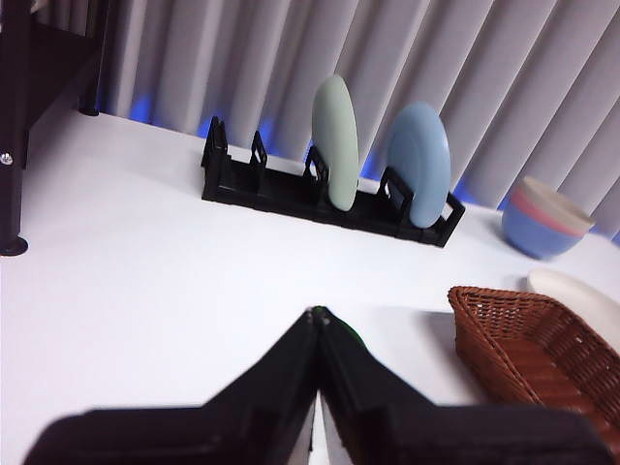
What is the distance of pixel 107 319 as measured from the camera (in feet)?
1.226

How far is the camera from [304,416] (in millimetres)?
101

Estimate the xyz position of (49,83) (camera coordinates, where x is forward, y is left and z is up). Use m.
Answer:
(0.454, 0.275, 0.154)

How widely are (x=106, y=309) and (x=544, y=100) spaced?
2.898 ft

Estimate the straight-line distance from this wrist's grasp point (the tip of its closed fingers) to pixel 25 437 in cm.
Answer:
25.1

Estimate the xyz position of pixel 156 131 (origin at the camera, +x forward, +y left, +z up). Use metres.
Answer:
(0.739, 0.269, 0.171)

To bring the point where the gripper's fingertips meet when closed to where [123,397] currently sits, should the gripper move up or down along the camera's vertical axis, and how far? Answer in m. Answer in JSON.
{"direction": "down", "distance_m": 0.092}

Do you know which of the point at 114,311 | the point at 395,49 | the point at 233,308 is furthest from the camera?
the point at 395,49

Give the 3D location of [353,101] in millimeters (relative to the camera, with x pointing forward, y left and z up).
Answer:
(840, -68, 252)

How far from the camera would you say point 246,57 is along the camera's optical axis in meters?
0.747

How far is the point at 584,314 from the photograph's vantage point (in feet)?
2.375

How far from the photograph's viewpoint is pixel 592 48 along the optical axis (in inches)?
32.82

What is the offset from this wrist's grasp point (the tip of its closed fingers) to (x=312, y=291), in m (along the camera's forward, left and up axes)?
(0.381, 0.006, -0.041)

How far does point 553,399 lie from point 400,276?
9.09 inches

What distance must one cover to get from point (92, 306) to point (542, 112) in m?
0.893

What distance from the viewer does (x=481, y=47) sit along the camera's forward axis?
2.717ft

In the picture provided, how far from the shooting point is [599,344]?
1.666ft

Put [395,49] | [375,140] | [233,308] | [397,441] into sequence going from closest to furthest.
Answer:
1. [397,441]
2. [233,308]
3. [395,49]
4. [375,140]

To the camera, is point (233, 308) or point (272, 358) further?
point (233, 308)

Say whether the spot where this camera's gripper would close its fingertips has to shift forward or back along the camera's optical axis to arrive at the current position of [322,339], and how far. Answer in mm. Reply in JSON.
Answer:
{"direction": "back", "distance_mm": 26}

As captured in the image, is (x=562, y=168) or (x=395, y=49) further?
(x=562, y=168)

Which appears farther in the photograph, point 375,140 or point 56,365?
point 375,140

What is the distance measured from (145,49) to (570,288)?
818 millimetres

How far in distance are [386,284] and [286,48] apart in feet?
1.485

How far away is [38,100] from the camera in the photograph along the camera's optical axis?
410 mm

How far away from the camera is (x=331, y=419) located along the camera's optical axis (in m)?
0.098

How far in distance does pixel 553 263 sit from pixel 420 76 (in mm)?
457
